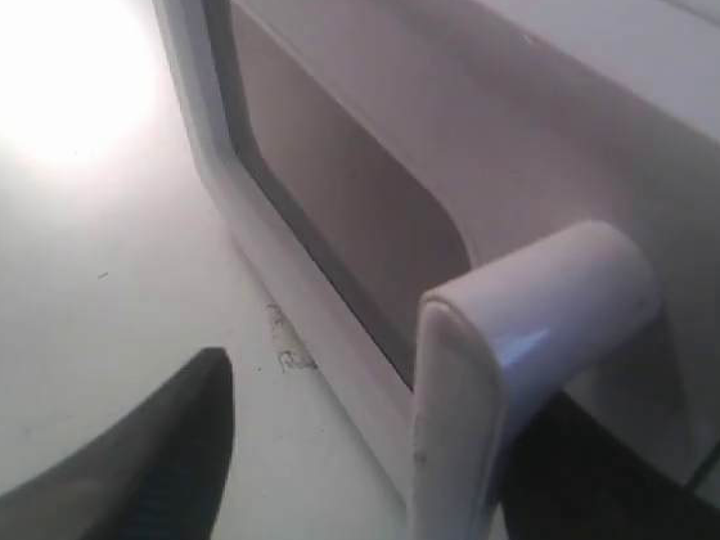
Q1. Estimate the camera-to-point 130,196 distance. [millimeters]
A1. 438

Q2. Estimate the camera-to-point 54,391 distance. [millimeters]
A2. 341

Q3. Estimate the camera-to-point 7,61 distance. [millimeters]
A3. 562

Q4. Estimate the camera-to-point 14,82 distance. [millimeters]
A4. 537

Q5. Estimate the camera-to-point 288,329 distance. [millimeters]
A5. 355

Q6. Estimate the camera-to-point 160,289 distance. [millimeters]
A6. 383

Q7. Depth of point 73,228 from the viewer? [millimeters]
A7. 420

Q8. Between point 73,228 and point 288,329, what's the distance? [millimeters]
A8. 173

